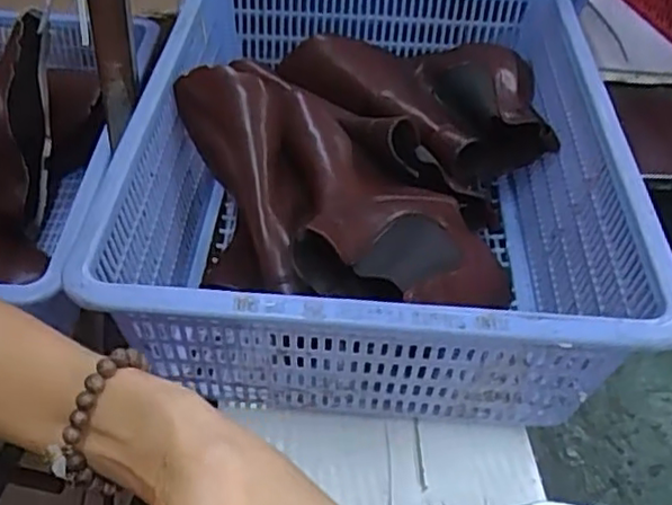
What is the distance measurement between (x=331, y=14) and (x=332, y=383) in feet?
1.41

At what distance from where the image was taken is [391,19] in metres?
0.76

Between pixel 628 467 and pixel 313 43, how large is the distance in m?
0.48

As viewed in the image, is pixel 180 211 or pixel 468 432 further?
pixel 180 211

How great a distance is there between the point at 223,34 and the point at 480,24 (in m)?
0.27

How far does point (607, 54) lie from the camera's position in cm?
90.9

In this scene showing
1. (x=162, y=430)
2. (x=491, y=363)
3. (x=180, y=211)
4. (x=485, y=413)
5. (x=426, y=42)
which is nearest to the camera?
(x=162, y=430)

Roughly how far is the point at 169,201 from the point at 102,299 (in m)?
0.18

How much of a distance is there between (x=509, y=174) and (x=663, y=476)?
0.29 meters

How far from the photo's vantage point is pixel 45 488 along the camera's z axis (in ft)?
3.08

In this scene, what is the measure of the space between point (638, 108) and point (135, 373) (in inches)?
31.88

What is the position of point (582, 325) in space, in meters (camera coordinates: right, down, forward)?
(0.137, 0.041, 0.410)

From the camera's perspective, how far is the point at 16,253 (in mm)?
714

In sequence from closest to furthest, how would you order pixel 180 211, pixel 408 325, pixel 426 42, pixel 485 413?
pixel 408 325
pixel 485 413
pixel 180 211
pixel 426 42

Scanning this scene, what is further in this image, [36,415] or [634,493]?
[634,493]

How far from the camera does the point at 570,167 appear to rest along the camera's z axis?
61.4 centimetres

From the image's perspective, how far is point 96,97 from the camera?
79.4cm

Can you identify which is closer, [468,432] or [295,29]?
[468,432]

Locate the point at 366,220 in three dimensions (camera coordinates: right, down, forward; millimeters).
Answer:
(22, -23, 532)

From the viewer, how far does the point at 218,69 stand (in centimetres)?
56.6

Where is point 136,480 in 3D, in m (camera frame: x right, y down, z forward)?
(-0.082, 0.094, 0.287)

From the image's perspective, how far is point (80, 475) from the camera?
0.991 feet

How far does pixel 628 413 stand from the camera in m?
0.62
